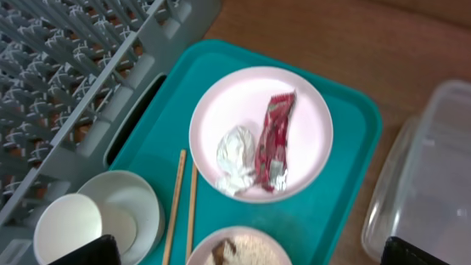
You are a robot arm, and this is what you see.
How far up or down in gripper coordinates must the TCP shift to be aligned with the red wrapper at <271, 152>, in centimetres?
down 7.6 centimetres

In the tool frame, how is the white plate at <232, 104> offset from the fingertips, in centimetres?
left 2.4 centimetres, down 2.9 centimetres, forward 29.9 centimetres

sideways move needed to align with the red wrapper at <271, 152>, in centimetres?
right 2.6 centimetres

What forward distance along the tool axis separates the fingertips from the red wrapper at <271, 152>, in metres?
approximately 0.244 metres

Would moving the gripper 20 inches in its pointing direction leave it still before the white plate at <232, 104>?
no

